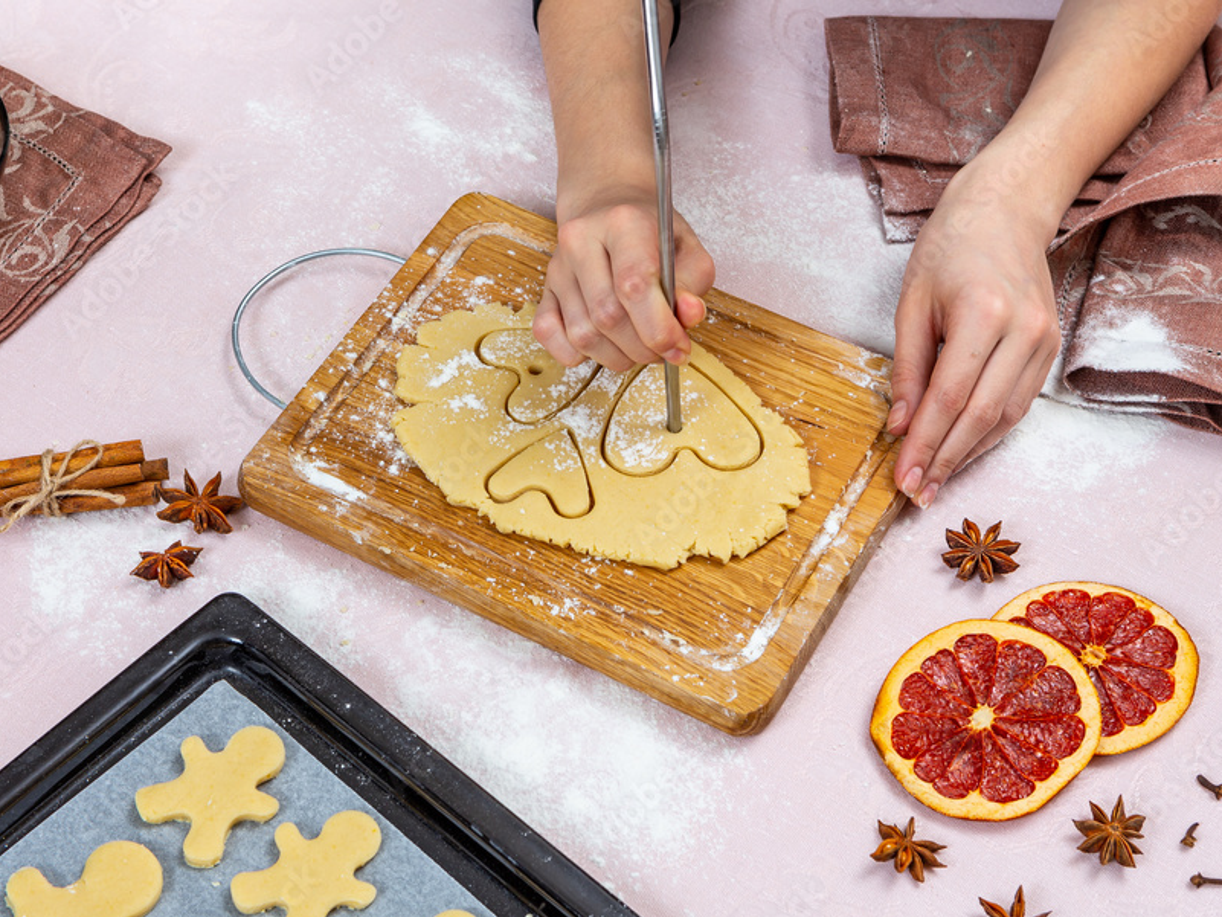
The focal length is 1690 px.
> How wide must the gripper open to fit around the dried grapefruit slice seen at (986, 720)?
(A) 9 cm
(B) 14 cm
(A) 9 cm
> How wide is the wooden cutting board seen at (559, 588), so I know how far to open the claw?
(A) 41 cm
(B) 27 cm
(C) 17 cm
(D) 11 cm
(C) 17 cm
> Please tell me how long the wooden cutting board seen at (559, 588) is.
(A) 13 cm
(B) 53 cm
(C) 26 cm
(D) 6 cm
(C) 26 cm
